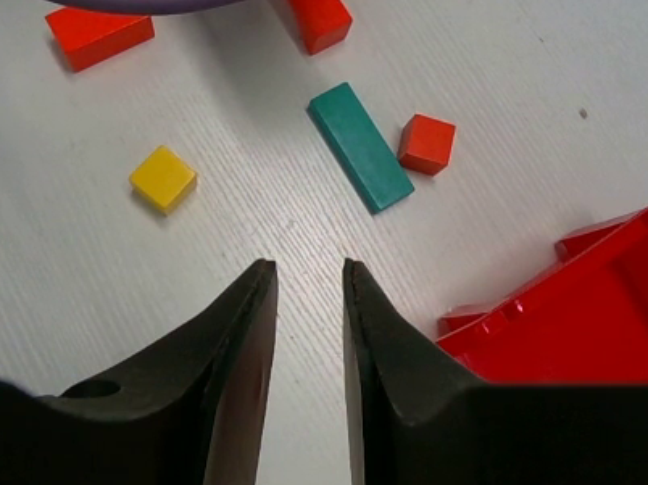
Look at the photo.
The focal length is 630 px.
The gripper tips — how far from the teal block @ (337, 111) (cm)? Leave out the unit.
22.4

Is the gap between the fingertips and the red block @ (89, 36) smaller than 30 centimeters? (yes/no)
yes

